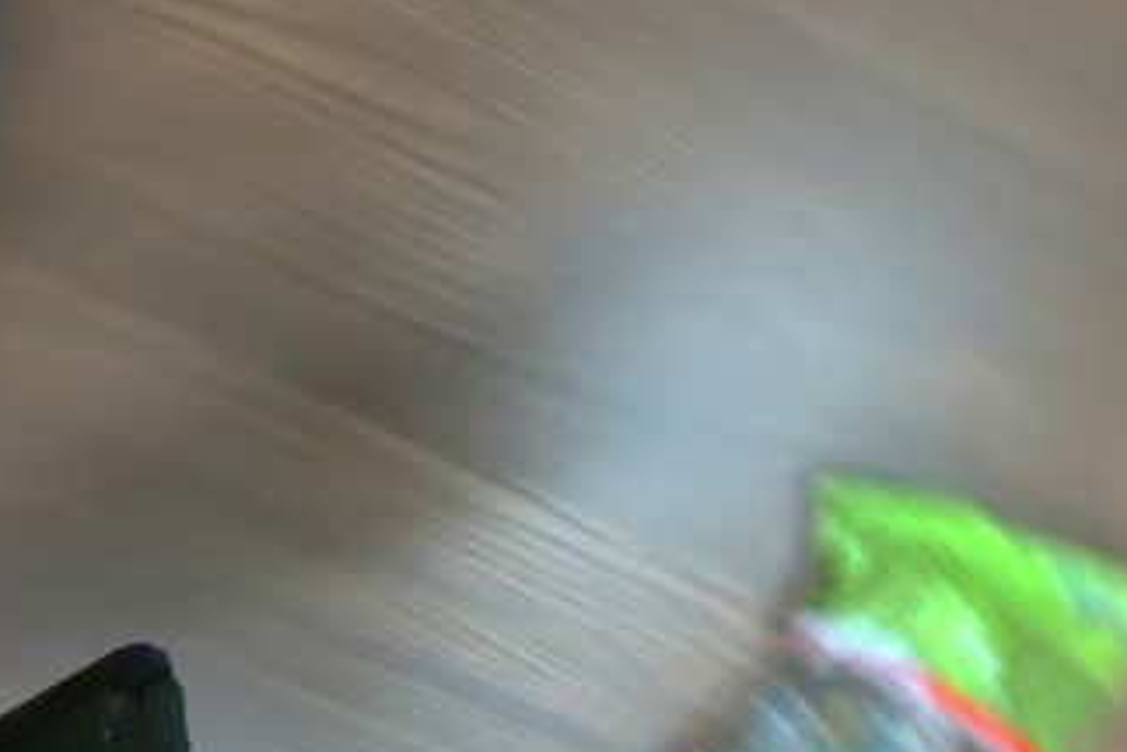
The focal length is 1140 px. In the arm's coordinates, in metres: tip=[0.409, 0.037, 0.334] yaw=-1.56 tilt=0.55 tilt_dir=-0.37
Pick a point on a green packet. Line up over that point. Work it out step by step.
Green packet: pixel (967, 645)
Spot straight below the gripper: (491, 444)
Gap right in the picture: about 0.175 m
Gap up in the picture: about -0.074 m
Picture right, in the arm's axes = (cos(yaw), sin(yaw)) = (cos(-1.56), sin(-1.56)) = (0.011, -1.000)
Picture up, in the arm's axes = (-sin(yaw), cos(yaw)) = (1.000, 0.011)
Move = gap right * picture right + gap up * picture up = 0.175 * (0.011, -1.000) + (-0.074) * (1.000, 0.011) = (-0.072, -0.176) m
Target = tip + move = (0.409, 0.037) + (-0.072, -0.176) = (0.337, -0.139) m
Length of the move = sqrt((-0.072)^2 + (-0.176)^2) = 0.190 m
Lined up already (within 0.02 m)? 0.190 >= 0.02, so no
